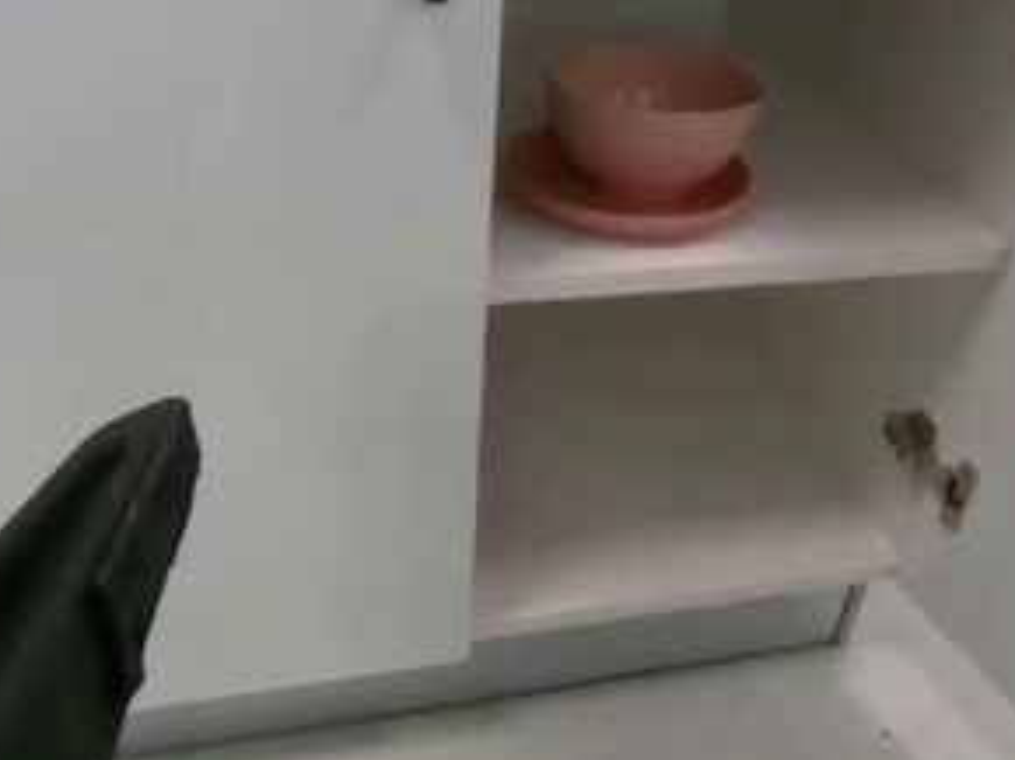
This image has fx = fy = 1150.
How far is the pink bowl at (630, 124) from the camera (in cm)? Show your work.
Real span ≈ 12.4 cm
Opposite edges: (554, 124), (754, 124)
Span in the image = 754 - 554 = 200 px
Distance from the camera = focal length · real span / span in the image = 1150 · 12.4 / 200 = 71.3 cm
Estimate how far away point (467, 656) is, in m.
0.808
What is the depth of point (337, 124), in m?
0.550
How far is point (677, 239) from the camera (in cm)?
71.0
